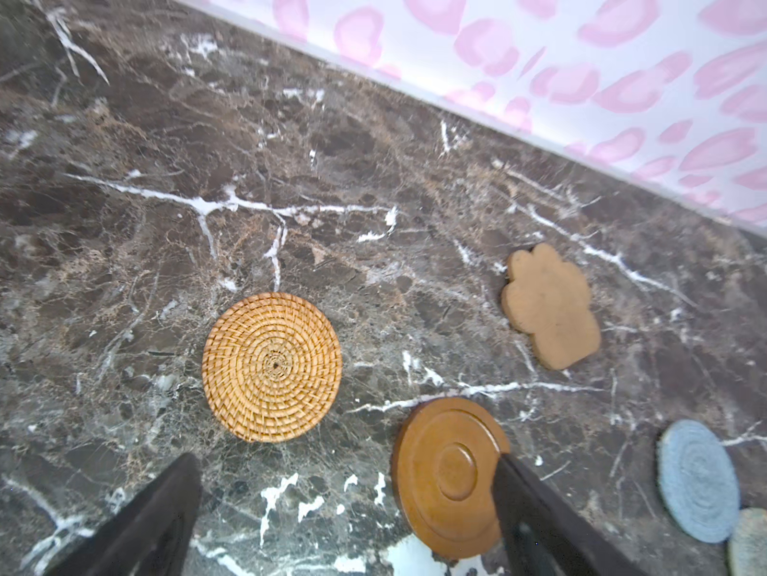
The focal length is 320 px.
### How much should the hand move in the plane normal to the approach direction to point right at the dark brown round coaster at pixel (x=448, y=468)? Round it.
It's 3 in right and 6 in down in the gripper's frame.

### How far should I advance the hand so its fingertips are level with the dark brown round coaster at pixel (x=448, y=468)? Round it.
Around 4 in to go.

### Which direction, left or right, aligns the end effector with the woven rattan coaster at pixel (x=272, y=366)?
Looks like left.

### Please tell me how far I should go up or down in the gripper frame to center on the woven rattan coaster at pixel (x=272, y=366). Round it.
In the gripper's own frame, the vertical correction needed to align with the woven rattan coaster at pixel (x=272, y=366) is 3 in down.

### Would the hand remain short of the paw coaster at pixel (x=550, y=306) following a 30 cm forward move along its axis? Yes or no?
no

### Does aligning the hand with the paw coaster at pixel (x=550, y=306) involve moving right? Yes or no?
yes

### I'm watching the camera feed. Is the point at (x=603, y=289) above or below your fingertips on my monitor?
In the frame, the point at (x=603, y=289) is above the fingertips.

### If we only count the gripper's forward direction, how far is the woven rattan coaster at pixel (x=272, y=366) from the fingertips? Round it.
5 in along the approach axis.

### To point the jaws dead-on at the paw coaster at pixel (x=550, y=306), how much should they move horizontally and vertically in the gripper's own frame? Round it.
The alignment correction needed for the paw coaster at pixel (x=550, y=306) in gripper coordinates is 9 in right and 3 in down.

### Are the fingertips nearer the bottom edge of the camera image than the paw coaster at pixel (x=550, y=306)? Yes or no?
Yes.

